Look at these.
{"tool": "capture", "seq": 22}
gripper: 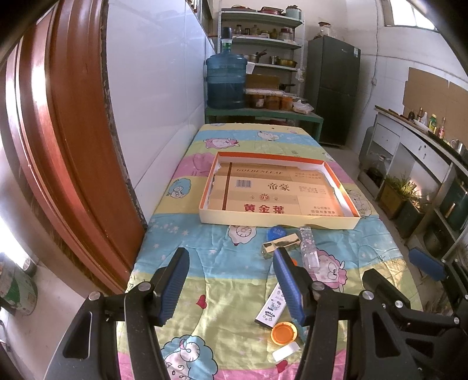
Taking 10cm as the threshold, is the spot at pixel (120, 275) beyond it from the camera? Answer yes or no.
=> yes
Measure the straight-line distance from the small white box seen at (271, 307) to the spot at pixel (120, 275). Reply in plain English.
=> Roughly 25.4cm.
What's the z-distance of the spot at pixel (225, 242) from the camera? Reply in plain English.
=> 27.8cm.
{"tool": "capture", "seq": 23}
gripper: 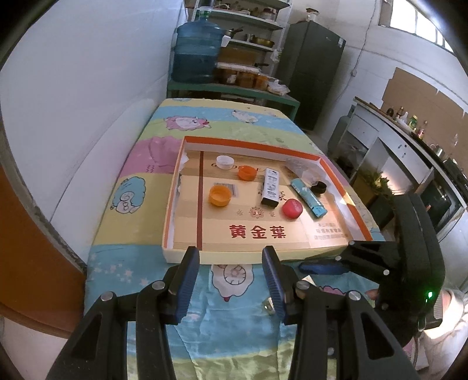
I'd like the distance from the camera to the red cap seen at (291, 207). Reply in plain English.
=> It's roughly 25.4cm from the lens.
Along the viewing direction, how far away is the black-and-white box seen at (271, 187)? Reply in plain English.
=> About 27.1cm from the camera.
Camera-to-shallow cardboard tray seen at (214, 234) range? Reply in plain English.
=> About 21.4cm.
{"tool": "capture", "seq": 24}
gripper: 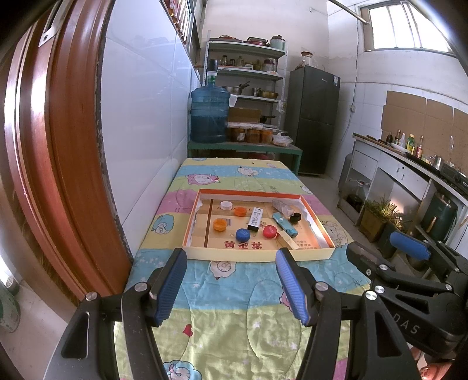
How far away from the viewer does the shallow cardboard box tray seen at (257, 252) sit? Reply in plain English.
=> The depth is 30.8cm.
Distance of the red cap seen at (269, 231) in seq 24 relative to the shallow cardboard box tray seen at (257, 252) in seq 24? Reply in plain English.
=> Around 8.6cm.
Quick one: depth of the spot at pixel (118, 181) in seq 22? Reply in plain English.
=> That's 21.3cm.
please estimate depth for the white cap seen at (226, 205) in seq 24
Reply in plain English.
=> Roughly 46.4cm.
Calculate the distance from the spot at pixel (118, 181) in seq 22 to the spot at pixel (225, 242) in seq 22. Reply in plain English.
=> approx 18.7cm
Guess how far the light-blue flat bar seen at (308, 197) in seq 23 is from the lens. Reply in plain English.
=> Looks like 28.1cm.
